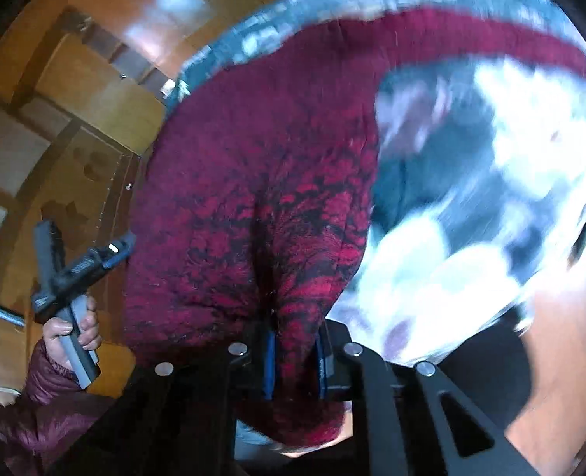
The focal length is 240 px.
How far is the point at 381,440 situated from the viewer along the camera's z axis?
0.130 feet

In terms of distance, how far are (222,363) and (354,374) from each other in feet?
0.149

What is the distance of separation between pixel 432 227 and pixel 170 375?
167 mm

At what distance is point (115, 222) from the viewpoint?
183.5 centimetres

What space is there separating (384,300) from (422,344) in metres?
0.048

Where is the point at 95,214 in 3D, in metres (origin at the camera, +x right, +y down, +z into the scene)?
(-1.816, -0.237, 1.644)

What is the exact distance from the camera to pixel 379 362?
70 millimetres

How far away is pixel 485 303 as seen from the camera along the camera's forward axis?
0.416 ft

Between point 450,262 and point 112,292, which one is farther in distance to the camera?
point 112,292

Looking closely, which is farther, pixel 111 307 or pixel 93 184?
pixel 93 184

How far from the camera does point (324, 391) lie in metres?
0.067

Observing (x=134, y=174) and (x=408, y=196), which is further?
(x=134, y=174)

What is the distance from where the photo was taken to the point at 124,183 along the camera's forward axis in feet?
7.120

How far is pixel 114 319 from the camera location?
1.317m

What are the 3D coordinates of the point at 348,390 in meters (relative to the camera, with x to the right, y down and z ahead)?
(0.019, 0.051, 0.067)

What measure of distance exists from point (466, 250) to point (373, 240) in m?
0.071

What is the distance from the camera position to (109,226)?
1741mm

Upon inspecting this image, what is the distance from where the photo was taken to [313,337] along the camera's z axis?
0.295 ft

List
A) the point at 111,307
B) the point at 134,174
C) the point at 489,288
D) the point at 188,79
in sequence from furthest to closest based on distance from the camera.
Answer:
the point at 134,174, the point at 111,307, the point at 188,79, the point at 489,288

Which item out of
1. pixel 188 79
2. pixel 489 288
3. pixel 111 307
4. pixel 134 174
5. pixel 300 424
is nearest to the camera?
pixel 300 424

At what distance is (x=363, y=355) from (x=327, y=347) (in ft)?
0.047

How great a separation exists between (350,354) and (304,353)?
2.0 cm

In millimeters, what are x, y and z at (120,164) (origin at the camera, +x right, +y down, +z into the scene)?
(-2065, -908, 2230)
